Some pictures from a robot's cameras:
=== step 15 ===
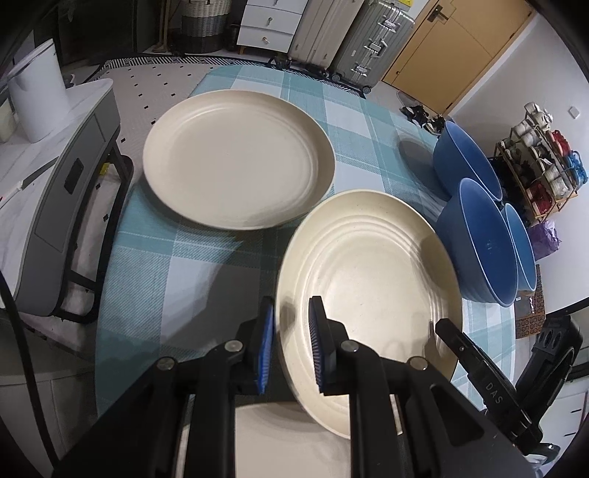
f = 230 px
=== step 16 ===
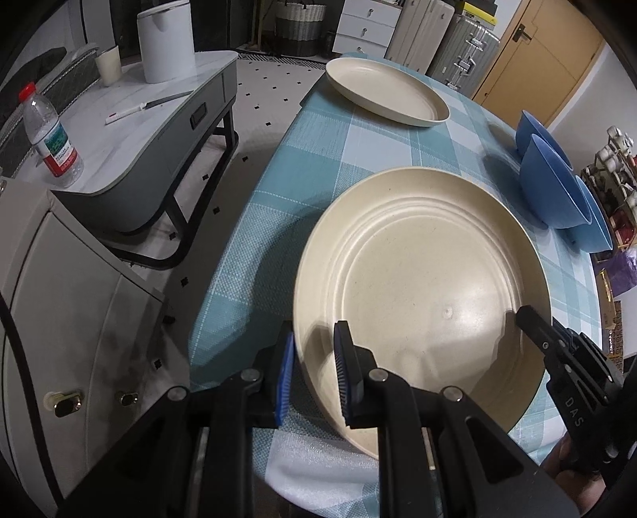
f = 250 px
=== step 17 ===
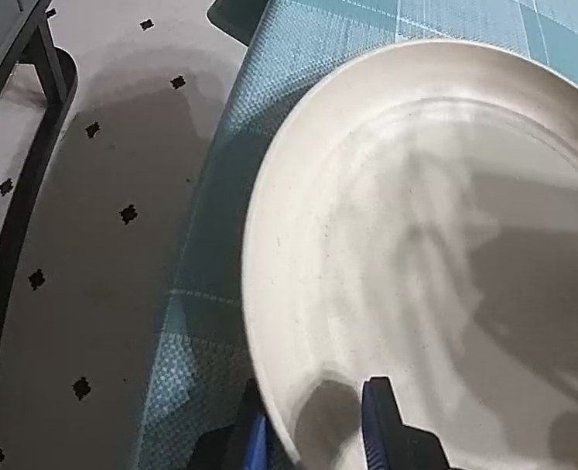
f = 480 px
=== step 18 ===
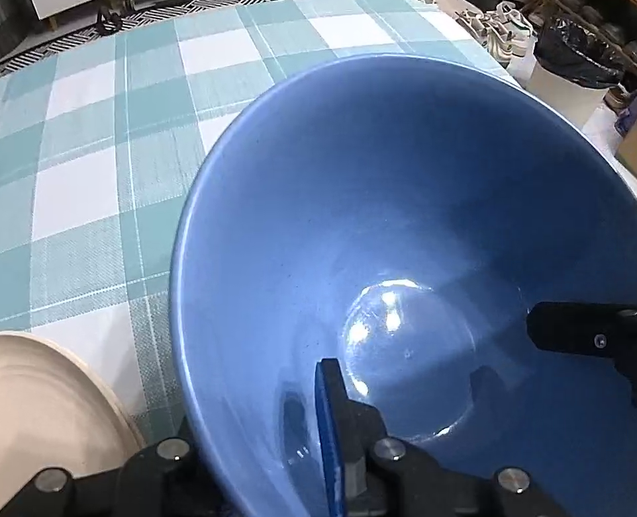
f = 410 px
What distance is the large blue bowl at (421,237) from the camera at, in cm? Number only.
17.0

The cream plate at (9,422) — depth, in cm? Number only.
17.4

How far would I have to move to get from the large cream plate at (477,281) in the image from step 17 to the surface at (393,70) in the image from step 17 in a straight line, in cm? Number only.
8.0

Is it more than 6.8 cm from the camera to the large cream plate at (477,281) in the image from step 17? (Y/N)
Y

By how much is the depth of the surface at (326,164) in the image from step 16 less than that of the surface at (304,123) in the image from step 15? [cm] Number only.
3.5

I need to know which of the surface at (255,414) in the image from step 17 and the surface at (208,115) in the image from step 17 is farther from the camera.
surface at (208,115) in the image from step 17

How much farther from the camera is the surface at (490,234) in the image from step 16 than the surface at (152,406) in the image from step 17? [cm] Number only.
4.1

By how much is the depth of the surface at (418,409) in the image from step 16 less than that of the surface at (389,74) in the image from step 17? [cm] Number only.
9.8

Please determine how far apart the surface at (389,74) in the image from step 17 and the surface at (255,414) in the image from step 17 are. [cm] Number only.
12.2

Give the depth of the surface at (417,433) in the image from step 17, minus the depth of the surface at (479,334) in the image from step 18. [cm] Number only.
-7.7

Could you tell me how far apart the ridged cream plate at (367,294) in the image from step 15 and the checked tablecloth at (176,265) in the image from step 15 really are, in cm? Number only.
15.7

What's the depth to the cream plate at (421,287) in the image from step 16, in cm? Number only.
15.1

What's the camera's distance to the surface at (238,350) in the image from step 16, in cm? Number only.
13.4

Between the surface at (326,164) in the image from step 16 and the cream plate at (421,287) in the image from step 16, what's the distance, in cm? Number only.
13.4

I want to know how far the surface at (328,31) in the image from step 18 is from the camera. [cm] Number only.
39.9

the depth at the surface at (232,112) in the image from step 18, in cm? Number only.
32.4

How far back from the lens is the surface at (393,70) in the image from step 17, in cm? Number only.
16.0

